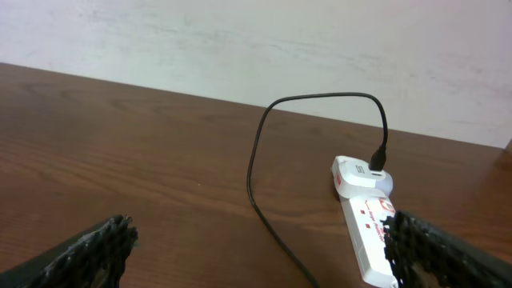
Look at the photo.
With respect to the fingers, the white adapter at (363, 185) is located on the right.
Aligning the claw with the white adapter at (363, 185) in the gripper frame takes 0.14 m right and 0.11 m down.
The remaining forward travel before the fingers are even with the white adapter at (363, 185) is 0.20 m.
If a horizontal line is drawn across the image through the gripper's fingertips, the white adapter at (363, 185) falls above it.
